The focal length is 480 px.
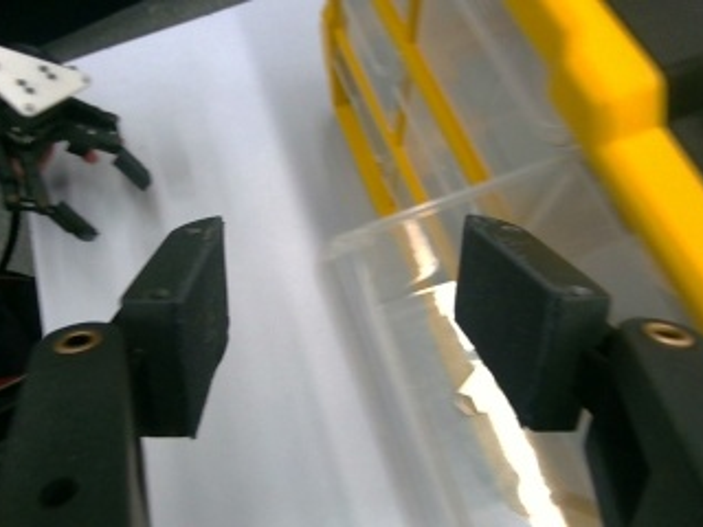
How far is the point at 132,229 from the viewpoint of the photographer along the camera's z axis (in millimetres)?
462

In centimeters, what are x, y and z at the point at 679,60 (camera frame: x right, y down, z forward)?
(7.9, -4.9, 12.2)

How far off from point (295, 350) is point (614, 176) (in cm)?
32.7

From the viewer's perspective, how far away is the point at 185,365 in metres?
0.077

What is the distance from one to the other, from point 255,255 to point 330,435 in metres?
0.176

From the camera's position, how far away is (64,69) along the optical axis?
35.8 cm

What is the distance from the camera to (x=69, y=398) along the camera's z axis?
2.29 inches

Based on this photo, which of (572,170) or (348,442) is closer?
(572,170)

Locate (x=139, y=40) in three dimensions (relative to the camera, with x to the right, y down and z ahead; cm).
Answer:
(-25.3, -26.6, 54.6)

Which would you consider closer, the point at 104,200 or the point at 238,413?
the point at 238,413

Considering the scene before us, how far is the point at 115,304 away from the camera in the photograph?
1.429 ft

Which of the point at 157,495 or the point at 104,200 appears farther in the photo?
the point at 104,200

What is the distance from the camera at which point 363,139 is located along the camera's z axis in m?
0.458

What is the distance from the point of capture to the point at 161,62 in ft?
1.750

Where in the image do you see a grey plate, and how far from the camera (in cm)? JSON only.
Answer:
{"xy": [14, 71], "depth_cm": 33.0}

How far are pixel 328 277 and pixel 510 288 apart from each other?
351 mm

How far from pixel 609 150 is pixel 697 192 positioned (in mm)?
21

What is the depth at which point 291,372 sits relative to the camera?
0.410 m
